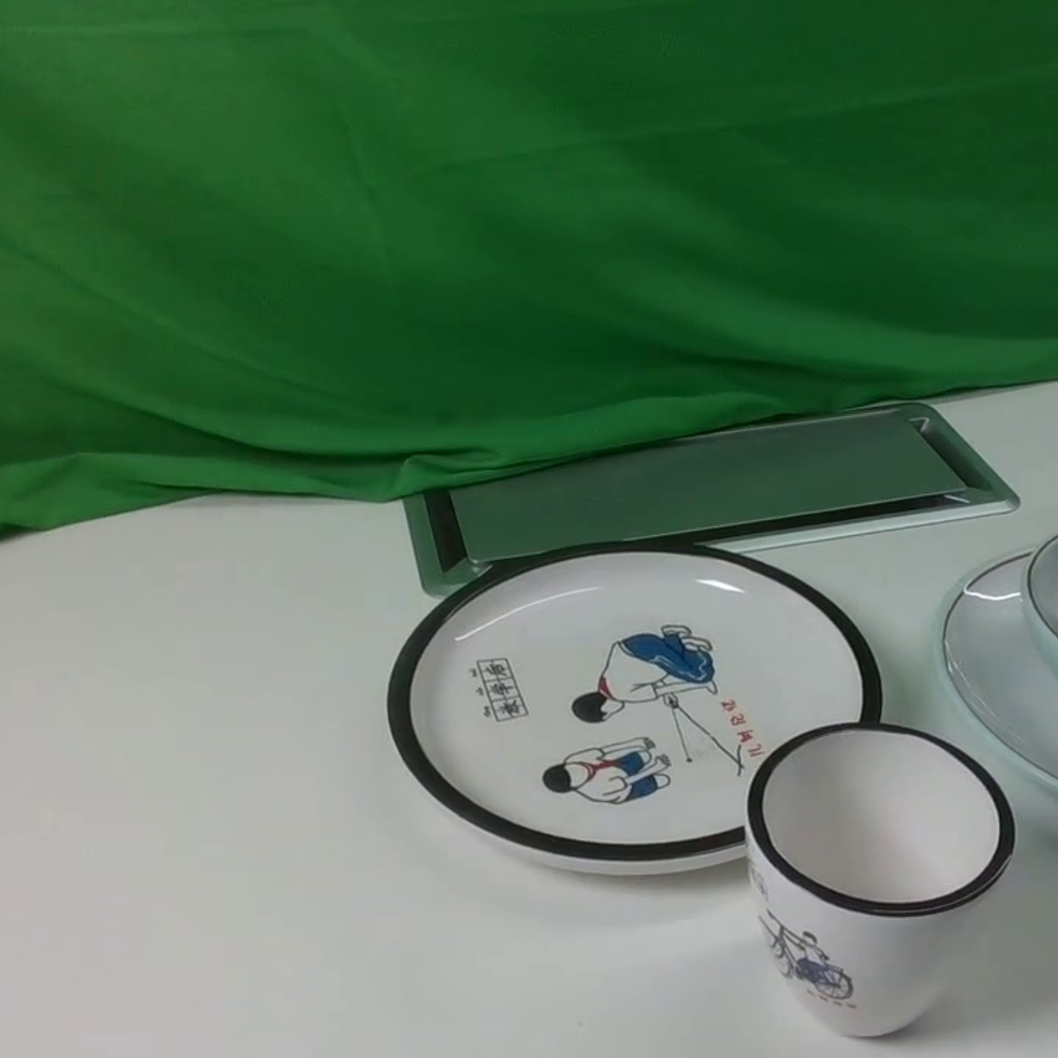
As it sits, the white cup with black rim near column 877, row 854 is 7.8 centimetres tall.
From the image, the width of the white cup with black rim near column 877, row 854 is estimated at 7.0 centimetres.
